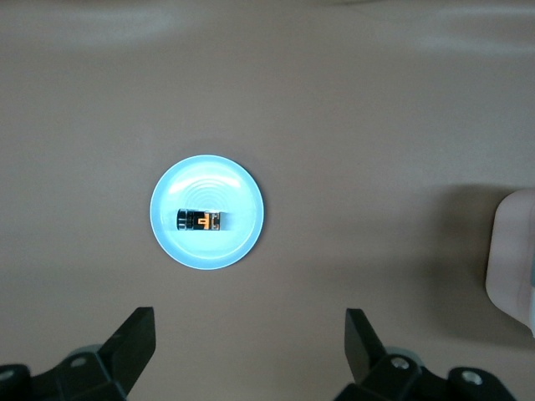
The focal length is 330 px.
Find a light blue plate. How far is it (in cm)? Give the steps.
Pixel: (203, 183)
Edge pixels: (206, 155), (206, 269)
Apparent size = 269 - 155 = 114 px
True size: about 18.5 cm
Depth = focal length * true size / apparent size = 330 * 18.5 / 114 = 53.6 cm
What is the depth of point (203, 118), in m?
0.54
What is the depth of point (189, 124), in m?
0.54
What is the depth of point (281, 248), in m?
0.54
